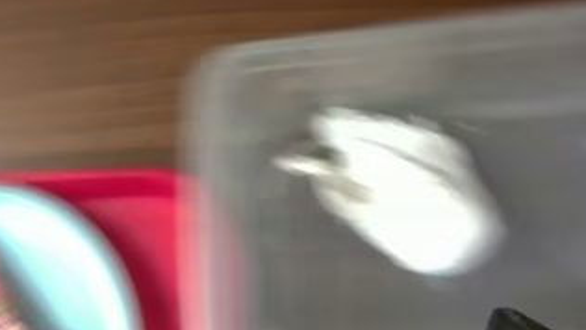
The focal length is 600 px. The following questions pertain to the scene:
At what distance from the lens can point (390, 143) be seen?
29.2 centimetres

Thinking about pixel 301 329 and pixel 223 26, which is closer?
pixel 301 329

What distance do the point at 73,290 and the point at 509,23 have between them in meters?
0.238

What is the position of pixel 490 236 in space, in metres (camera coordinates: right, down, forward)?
(0.093, 0.033, 0.311)

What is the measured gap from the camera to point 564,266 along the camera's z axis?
0.309 m

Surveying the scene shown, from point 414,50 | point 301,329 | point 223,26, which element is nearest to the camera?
point 414,50

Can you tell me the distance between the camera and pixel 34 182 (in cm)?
31.6

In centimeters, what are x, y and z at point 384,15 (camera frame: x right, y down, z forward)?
(4.9, -8.2, 33.7)

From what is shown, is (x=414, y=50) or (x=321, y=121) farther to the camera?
(x=321, y=121)

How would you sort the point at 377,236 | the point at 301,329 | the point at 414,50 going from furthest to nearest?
the point at 301,329, the point at 377,236, the point at 414,50

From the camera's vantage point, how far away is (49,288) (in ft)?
1.002

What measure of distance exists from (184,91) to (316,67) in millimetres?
87

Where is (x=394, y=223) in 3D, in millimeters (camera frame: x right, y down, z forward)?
(43, 25, 278)

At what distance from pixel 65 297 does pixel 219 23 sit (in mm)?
172

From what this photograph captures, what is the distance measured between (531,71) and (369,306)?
13.2 centimetres

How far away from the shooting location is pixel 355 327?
30.6cm

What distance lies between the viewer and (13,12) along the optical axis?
1.123 ft

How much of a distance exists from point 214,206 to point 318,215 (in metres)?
0.053

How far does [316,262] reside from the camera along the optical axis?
1.020 feet

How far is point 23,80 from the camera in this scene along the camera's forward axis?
0.335 m

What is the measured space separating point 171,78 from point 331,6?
9.8 centimetres

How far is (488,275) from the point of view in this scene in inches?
12.18

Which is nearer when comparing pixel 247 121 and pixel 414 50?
pixel 414 50
